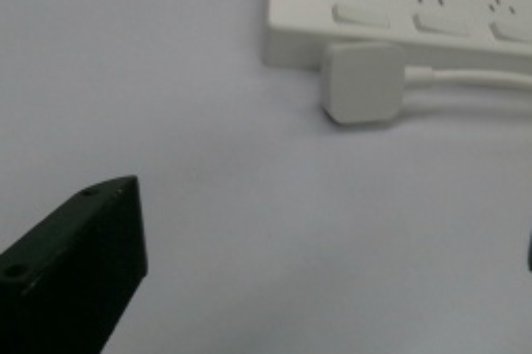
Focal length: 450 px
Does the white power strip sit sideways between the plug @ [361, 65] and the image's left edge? No
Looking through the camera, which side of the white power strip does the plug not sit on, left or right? Right
